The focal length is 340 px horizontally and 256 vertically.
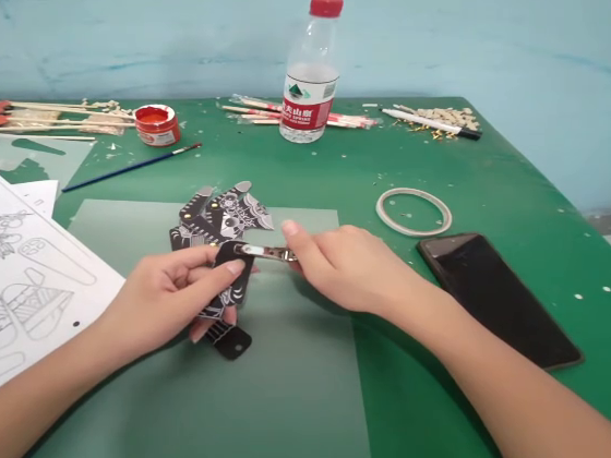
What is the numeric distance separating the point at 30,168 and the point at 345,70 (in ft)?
1.72

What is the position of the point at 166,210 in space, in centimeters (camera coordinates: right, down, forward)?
(-16.1, -2.9, 38.2)

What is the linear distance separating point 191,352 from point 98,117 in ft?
1.43

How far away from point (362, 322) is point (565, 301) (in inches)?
8.68

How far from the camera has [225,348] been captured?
0.31 meters

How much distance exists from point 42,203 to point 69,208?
0.03m

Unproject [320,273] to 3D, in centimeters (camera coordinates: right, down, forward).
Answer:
(1.1, 4.3, 27.4)

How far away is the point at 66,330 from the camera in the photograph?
11.87 inches

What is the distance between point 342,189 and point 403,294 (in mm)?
208

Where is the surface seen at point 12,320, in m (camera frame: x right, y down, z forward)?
(-0.260, 0.107, 0.299)

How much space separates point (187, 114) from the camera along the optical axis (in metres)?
0.49

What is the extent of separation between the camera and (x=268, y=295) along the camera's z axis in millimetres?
345

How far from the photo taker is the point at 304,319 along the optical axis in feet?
1.10

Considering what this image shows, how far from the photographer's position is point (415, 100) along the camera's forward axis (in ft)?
2.00

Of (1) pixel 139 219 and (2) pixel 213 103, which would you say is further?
(2) pixel 213 103

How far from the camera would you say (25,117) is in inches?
16.97

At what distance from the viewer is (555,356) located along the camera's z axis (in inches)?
13.54

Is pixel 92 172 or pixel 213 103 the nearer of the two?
pixel 92 172

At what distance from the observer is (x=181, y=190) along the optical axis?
1.318ft

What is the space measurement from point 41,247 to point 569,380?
54.4cm
